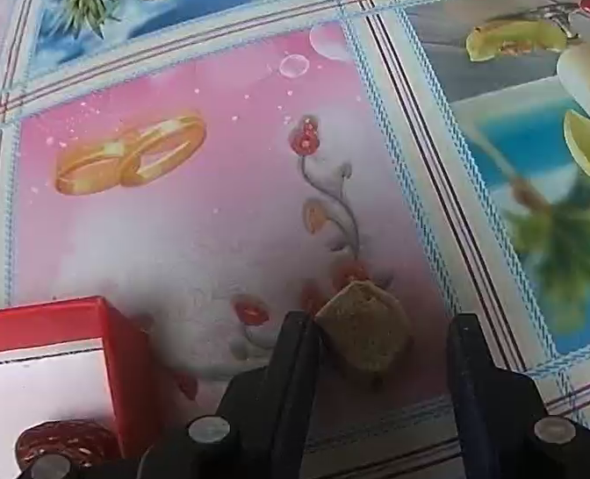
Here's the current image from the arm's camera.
Q1. For the log: distance between pixel column 499, row 232 and pixel column 319, row 183? Report lengths in inches. Format: JSON
A1. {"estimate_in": 2}

Q2. distance pixel column 297, row 386 and pixel column 463, row 95
Report lengths in inches. Format: JSON
A2. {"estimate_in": 4}

Q3. What's the as-the-crow-flies distance from pixel column 61, row 7 to pixel column 583, row 82? Report lengths in inches. Format: JSON
A3. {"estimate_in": 8}

Q4. Taking pixel column 507, row 420 as the reference, how far behind it is pixel column 319, row 183 in depth? Report lengths in inches. Format: JSON
A4. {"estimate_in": 3}

Q5. Pixel column 297, row 386 vs pixel column 463, row 95, which is nearer the lens? Format: JSON
A5. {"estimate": "pixel column 297, row 386"}

Q6. Give the depth of pixel column 499, row 232 relative to the camera. Report lengths in inches. Format: JSON
A6. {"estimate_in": 5}

Q7. From the camera's point of view, how much farther is pixel column 61, row 7 than pixel column 583, row 82? Report lengths in inches. Format: JSON
A7. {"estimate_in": 2}

